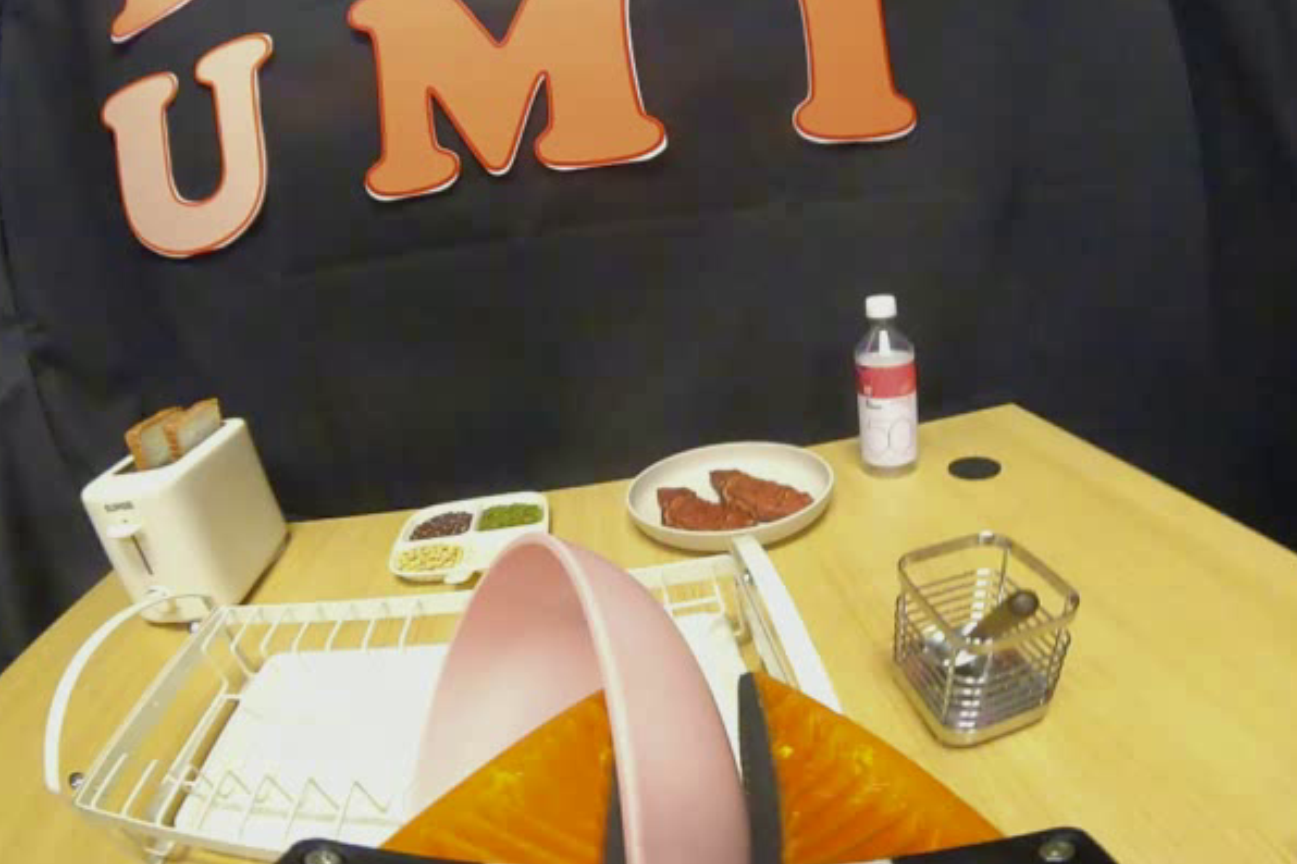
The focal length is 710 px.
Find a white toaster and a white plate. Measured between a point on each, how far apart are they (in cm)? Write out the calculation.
White toaster: pixel (186, 519), depth ≈ 49.1 cm
White plate: pixel (784, 464), depth ≈ 71.8 cm
Offset across the image ≈ 52.6 cm
Depth offset = 71.8 − 49.1 = 22.7 cm
Distance = √(offset across the image² + depth offset²) = √(52.6² + 22.7²) = 57.3 cm
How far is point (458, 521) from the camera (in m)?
0.686
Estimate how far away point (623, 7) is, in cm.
72.1
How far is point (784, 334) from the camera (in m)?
0.842
